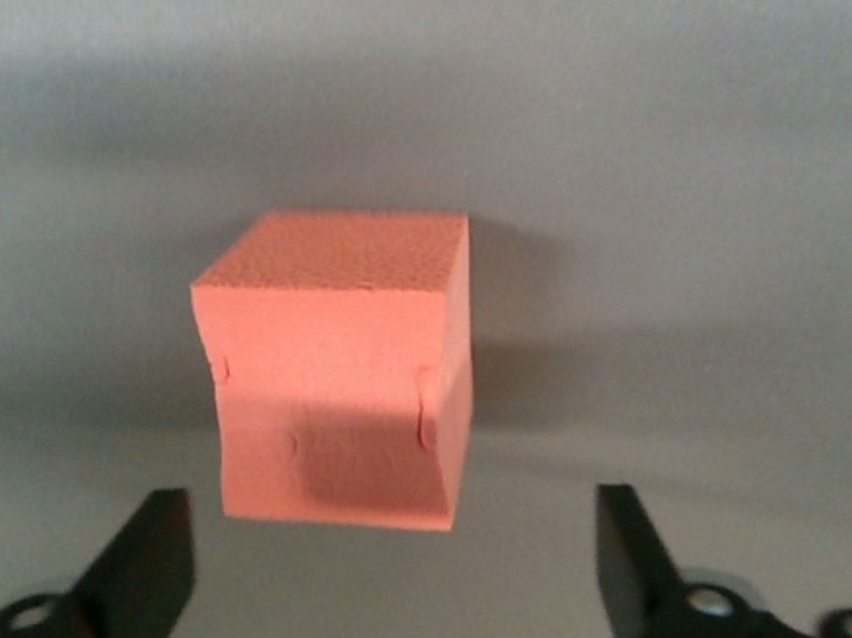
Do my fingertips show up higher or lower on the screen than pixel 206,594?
higher
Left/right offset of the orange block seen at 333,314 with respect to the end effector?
1.3 centimeters left
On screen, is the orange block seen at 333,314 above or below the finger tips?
above
